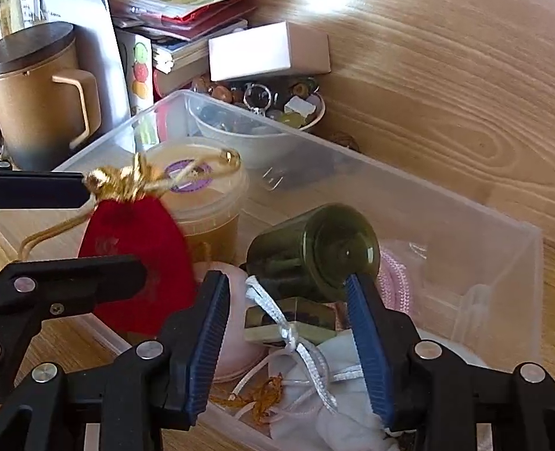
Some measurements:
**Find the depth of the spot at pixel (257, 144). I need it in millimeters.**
235 millimeters

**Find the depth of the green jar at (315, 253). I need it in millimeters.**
137 millimeters

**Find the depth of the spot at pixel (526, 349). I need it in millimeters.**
120 millimeters

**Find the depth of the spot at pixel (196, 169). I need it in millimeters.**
178 millimeters

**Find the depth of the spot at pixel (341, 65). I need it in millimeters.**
278 millimeters

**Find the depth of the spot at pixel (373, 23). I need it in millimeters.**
241 millimeters

